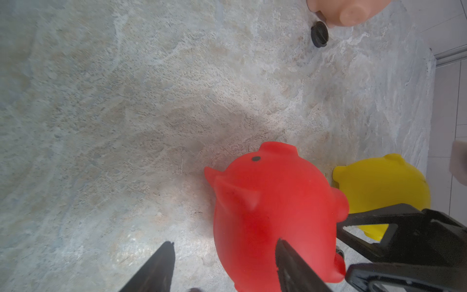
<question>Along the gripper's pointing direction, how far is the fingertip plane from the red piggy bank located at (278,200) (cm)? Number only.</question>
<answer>1.9</answer>
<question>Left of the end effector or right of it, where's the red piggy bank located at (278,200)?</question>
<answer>right</answer>
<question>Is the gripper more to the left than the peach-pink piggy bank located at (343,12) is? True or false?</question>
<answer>True.</answer>
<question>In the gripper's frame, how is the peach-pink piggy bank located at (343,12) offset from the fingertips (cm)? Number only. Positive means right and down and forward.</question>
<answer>15.5, -14.6, 20.9</answer>
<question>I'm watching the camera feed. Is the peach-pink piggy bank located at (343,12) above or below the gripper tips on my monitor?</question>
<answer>Above.</answer>
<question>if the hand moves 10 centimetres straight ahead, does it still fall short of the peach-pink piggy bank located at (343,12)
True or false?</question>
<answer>True.</answer>
